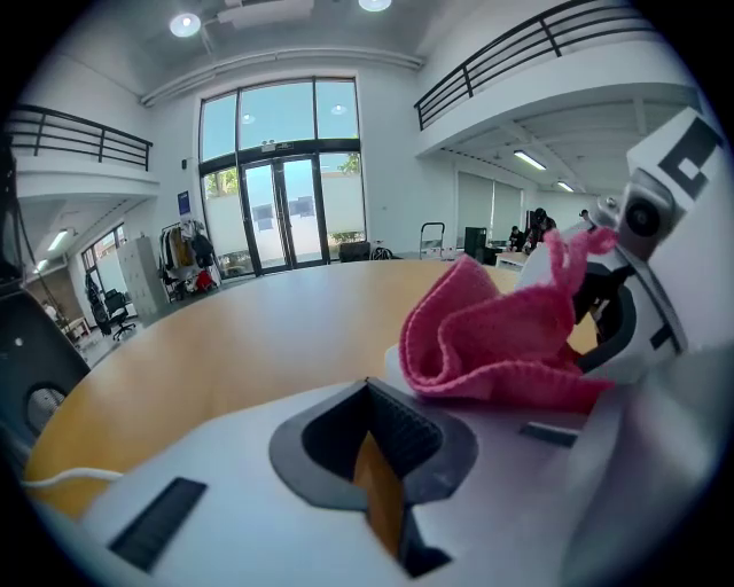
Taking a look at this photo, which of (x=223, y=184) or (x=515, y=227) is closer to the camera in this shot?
(x=223, y=184)

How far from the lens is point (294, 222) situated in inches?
136.28

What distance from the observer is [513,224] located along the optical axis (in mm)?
4804

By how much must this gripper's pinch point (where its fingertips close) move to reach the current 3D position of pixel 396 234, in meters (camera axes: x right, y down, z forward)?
(0.691, -1.453, 3.830)

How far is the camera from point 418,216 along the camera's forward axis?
390.3 centimetres

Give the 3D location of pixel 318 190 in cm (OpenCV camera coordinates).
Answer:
(-102.8, -219.4, 331.2)

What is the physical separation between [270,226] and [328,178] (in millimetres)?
1632

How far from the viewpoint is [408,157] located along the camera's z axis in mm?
3306

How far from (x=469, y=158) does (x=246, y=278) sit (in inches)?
255.54

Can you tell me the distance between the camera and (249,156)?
8.457 ft

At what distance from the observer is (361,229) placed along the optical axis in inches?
154.00

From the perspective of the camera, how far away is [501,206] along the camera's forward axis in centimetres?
449.1

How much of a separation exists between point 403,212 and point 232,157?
3.94 m

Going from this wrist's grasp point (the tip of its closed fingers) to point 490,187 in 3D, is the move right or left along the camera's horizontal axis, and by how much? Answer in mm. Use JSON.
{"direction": "right", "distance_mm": 3753}

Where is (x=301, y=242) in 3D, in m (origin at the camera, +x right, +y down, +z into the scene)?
(-1.466, -1.149, 3.667)

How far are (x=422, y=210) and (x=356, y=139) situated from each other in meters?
2.23

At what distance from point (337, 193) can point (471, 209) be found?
3.73 metres

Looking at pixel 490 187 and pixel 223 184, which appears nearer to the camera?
pixel 223 184

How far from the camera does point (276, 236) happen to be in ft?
11.36

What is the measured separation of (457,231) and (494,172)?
2478 mm

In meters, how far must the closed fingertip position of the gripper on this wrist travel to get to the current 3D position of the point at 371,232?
3.93

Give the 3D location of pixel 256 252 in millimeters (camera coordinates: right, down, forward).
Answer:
(-2437, -906, 3414)

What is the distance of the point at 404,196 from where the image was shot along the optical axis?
364.2cm
